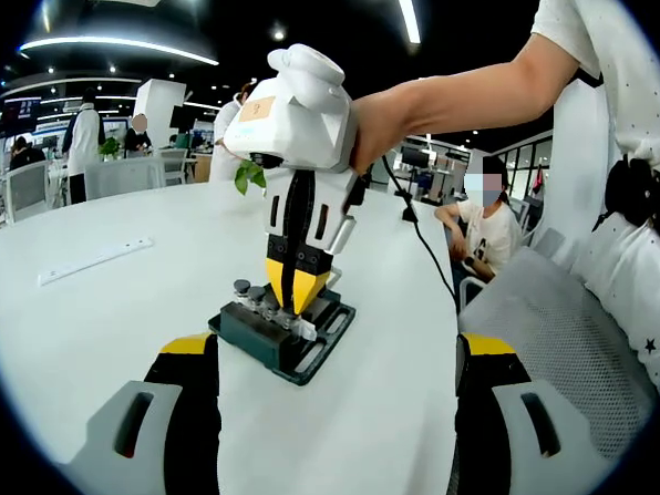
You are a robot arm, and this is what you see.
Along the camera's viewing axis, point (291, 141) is 119 mm out.
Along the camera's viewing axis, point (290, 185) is 189 mm out.
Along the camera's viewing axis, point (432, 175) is 4735 mm out.
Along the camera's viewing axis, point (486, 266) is 868 mm out.
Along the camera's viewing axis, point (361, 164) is 170 mm out.
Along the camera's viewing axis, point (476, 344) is 82 mm out.
